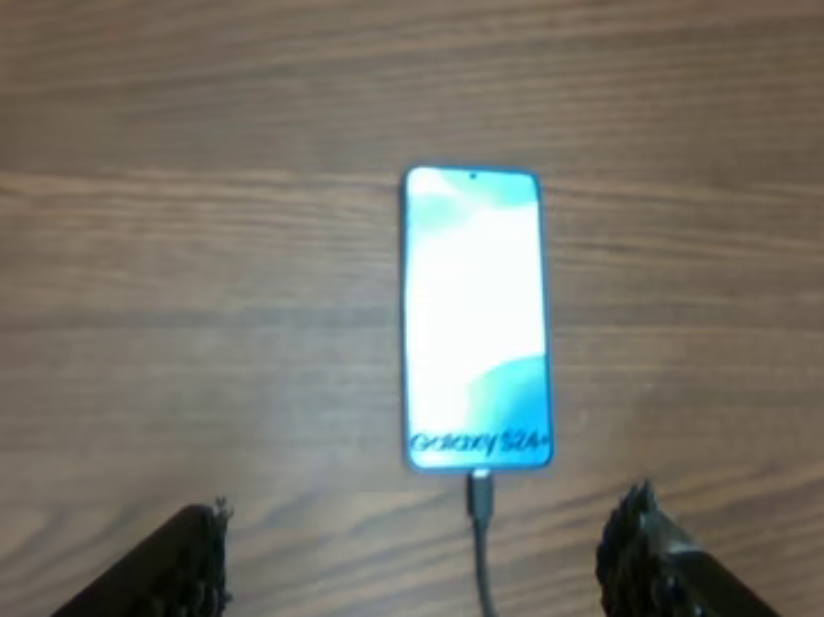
1. For my lab report, what is the width of the phone, in m?
0.077
2. Measure longest side of the phone. Report lengths in m.
0.156
